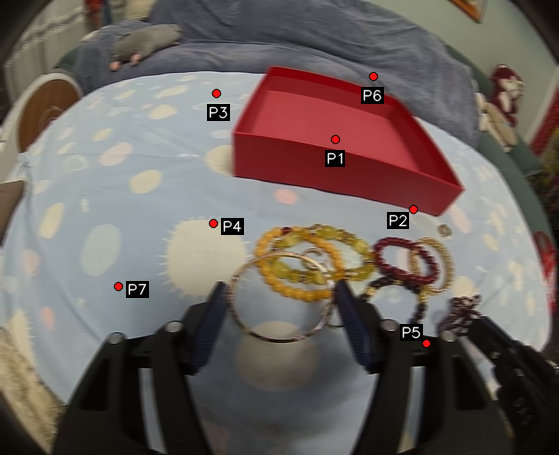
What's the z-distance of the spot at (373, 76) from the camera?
74.8 centimetres.
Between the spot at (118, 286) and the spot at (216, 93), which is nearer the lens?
The spot at (118, 286).
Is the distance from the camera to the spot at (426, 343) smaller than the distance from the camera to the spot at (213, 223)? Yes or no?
Yes.
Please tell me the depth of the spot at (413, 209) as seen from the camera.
20.5 centimetres.
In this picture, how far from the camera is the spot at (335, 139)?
25.7 centimetres.
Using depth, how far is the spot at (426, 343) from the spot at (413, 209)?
18.1 centimetres.
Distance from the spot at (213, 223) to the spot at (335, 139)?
19.0 centimetres.
